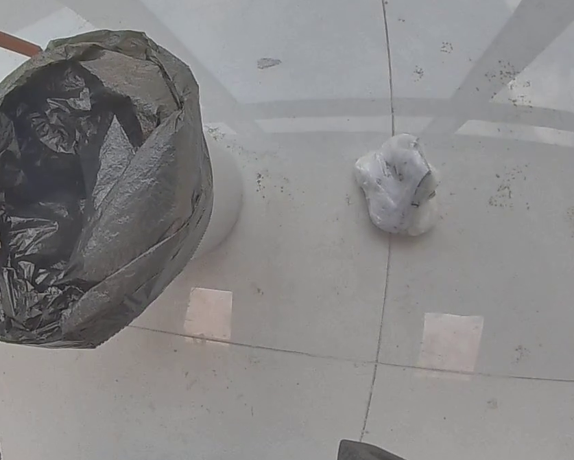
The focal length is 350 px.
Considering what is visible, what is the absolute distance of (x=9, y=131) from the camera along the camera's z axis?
0.861 ft

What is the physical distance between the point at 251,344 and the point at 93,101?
1.227ft

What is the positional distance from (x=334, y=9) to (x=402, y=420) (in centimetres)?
56.0

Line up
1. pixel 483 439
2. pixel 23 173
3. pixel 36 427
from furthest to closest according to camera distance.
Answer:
pixel 36 427 > pixel 483 439 > pixel 23 173

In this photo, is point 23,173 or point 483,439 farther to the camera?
point 483,439

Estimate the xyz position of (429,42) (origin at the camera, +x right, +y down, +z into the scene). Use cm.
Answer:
(19.7, -24.2, 45.3)

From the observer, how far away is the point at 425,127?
45.7cm

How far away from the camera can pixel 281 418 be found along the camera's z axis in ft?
1.59

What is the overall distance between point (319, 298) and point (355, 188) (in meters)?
0.15

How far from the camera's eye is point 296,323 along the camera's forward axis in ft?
1.58

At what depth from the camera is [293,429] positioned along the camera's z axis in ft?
1.58

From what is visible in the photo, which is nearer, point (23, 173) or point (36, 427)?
point (23, 173)

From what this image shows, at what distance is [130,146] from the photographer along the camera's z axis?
0.27 meters

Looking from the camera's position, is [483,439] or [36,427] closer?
[483,439]

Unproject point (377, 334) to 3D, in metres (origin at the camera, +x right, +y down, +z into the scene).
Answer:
(0.123, 0.132, 0.467)

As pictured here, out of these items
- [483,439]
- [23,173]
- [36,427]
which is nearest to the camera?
[23,173]

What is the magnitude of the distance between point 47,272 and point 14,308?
1.73 inches

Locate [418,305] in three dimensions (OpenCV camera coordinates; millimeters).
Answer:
(172, 93, 460)

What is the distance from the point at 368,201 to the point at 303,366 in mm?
234

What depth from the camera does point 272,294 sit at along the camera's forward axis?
487 mm

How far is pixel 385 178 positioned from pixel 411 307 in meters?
0.17

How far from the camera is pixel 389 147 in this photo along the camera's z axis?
41.0 centimetres

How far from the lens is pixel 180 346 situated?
0.51 meters
